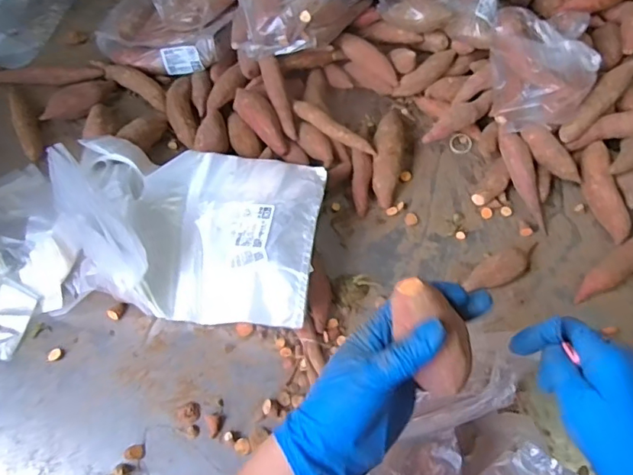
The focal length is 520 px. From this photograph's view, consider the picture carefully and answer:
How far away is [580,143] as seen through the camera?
2.309 ft

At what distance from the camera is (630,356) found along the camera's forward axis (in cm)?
34.8

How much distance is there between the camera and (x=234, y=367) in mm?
583

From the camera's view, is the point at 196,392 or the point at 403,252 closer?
the point at 196,392

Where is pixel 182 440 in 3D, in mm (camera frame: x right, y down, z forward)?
(-141, 213, 545)

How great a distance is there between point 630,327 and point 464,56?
426 millimetres

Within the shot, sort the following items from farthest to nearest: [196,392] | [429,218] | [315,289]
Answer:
1. [429,218]
2. [315,289]
3. [196,392]

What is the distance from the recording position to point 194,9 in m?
0.744

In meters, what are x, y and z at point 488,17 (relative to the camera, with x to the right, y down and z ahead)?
(0.232, -0.297, 0.701)

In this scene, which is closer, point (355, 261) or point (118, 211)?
point (118, 211)

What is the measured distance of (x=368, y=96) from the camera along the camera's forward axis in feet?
2.560

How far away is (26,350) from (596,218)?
0.723 m

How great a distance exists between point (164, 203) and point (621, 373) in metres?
0.507

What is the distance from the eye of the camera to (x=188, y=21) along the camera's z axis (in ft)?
2.436

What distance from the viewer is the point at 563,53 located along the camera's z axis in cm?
64.7

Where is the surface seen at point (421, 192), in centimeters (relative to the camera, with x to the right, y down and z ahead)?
(14.3, -6.1, 70.9)

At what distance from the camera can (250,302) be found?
565mm

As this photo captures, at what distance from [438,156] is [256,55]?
29.2cm

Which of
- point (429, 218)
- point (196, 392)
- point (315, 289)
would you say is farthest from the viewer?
point (429, 218)

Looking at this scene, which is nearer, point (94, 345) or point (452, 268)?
point (94, 345)

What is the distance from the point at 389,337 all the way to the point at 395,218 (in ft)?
1.177

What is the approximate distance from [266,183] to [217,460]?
12.27 inches

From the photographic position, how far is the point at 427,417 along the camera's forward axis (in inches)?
17.32
